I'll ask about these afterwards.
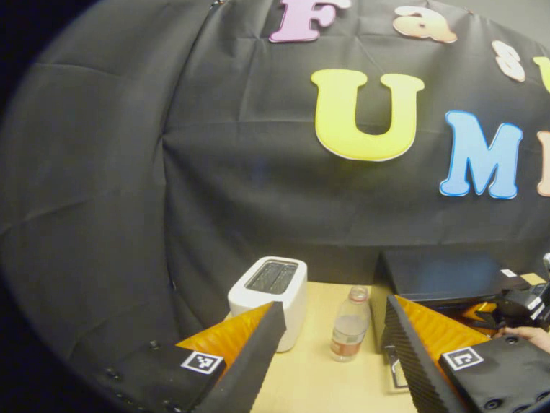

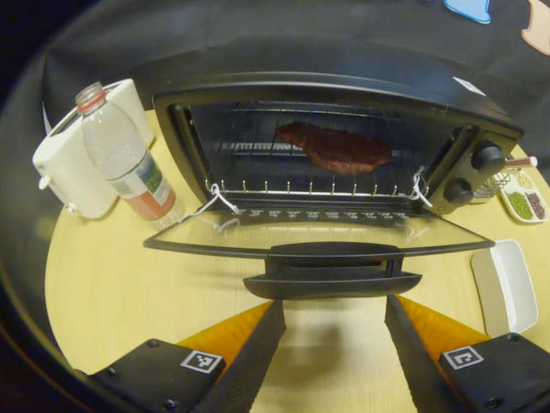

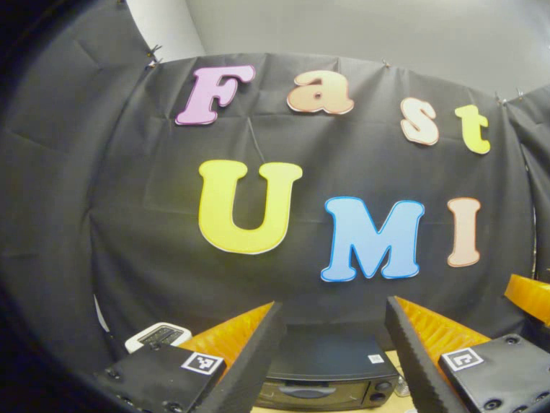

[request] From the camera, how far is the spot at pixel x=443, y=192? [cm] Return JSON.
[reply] {"estimate_cm": 67.8}
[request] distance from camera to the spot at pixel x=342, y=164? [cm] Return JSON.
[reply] {"estimate_cm": 72.3}
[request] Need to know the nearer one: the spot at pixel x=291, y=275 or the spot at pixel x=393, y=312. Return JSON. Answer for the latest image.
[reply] {"estimate": "spot at pixel x=393, y=312"}
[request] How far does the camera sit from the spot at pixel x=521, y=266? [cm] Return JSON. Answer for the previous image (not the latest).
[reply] {"estimate_cm": 16.2}
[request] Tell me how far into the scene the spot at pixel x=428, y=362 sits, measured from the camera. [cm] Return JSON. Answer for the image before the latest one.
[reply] {"estimate_cm": 5.6}
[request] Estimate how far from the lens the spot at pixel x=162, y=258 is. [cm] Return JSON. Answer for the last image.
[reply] {"estimate_cm": 73.4}
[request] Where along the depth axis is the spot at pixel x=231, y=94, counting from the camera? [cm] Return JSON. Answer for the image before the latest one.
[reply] {"estimate_cm": 13.1}
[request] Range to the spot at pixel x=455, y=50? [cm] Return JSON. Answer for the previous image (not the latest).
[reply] {"estimate_cm": 29.6}
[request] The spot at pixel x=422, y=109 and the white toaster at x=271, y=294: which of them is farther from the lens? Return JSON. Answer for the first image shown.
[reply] {"estimate": "spot at pixel x=422, y=109"}
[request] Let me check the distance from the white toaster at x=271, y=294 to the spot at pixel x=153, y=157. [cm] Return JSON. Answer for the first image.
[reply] {"estimate_cm": 60.8}
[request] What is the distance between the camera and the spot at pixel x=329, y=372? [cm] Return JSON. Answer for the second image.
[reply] {"estimate_cm": 17.3}
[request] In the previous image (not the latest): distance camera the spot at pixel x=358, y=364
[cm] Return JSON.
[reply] {"estimate_cm": 17.3}
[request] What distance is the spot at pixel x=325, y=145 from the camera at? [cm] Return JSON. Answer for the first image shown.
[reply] {"estimate_cm": 63.3}
